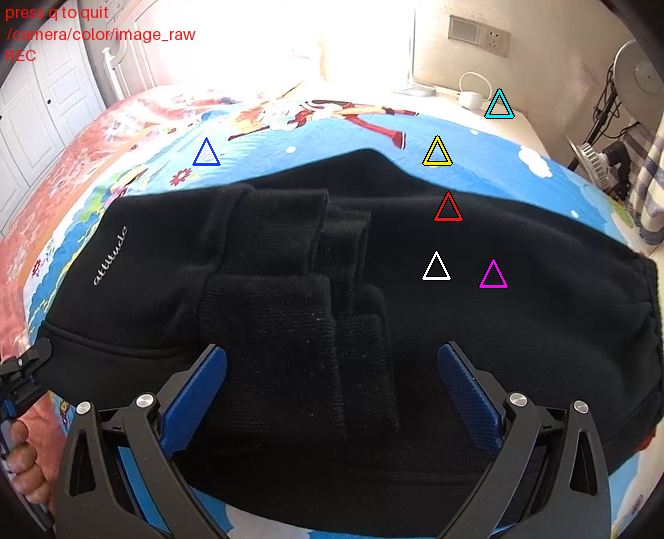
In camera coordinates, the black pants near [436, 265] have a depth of 15.7 cm.
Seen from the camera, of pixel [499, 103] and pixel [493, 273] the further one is pixel [499, 103].
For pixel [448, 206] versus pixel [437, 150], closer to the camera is pixel [448, 206].
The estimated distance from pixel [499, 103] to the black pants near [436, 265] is 73.9 cm.
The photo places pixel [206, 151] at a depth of 31.8 cm.
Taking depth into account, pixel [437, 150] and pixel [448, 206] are 16.1 cm apart.
